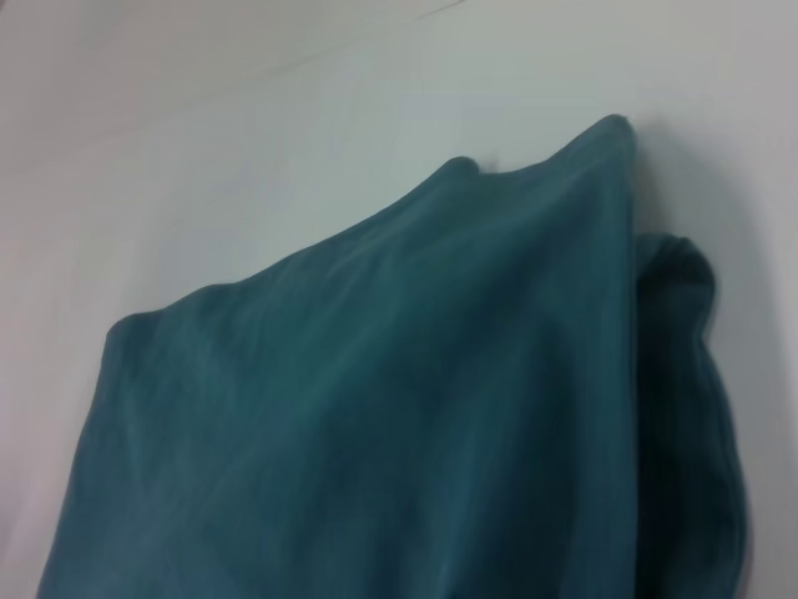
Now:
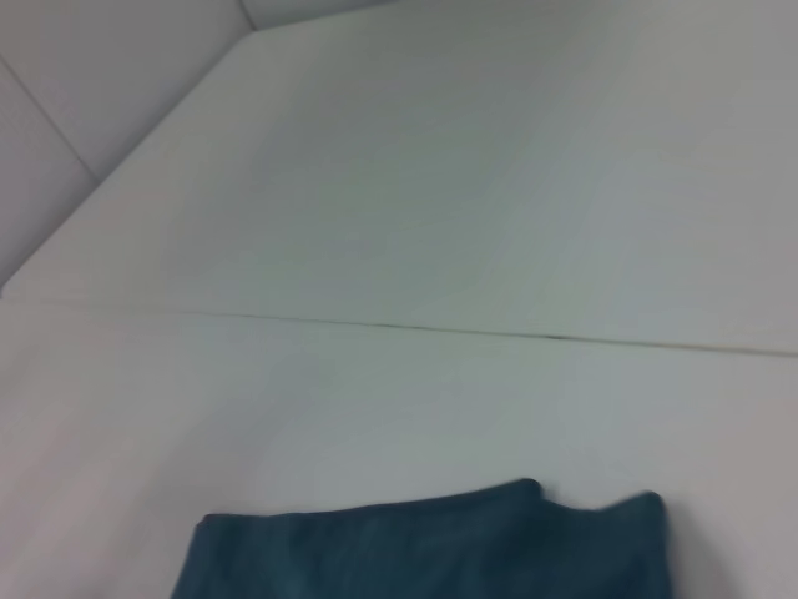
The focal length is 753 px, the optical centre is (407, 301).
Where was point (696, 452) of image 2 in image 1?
[654, 51]
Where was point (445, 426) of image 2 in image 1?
[355, 140]
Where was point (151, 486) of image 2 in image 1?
[53, 315]
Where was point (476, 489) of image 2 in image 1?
[399, 192]
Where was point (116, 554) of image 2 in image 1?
[27, 393]
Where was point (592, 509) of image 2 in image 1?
[538, 162]
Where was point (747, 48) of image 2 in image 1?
out of view
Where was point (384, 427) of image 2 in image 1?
[287, 167]
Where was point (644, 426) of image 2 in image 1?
[586, 49]
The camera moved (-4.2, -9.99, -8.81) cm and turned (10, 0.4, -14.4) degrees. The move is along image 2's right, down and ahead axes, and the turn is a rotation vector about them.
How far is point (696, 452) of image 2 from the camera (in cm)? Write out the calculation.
In image 1: (654, 51)
Lens distortion: small
Corrected for the turn = (654, 51) rotated by (-10, -0.4, 14.4) degrees = (676, 254)
Disparity in y = 254 - 452 = -198 px
Pixels from centre = 254 - 301 = -47 px
Depth = (focal length * move down - pixels from centre * move ahead) / disparity = (753 * (-9.99) - (-47) * (-8.81)) / (-198) = (-7522.47 - 414.07) / (-198) = -7936.54 / (-198) = 40.1 cm
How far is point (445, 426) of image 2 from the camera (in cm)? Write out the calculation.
In image 1: (355, 140)
Lens distortion: small
Corrected for the turn = (355, 140) rotated by (-10, -0.4, 14.4) degrees = (376, 264)
Disparity in y = 264 - 426 = -162 px
Pixels from centre = 264 - 301 = -37 px
Depth = (focal length * move down - pixels from centre * move ahead) / disparity = (753 * (-9.99) - (-37) * (-8.81)) / (-162) = (-7522.47 - 325.97) / (-162) = -7848.44 / (-162) = 48.4 cm
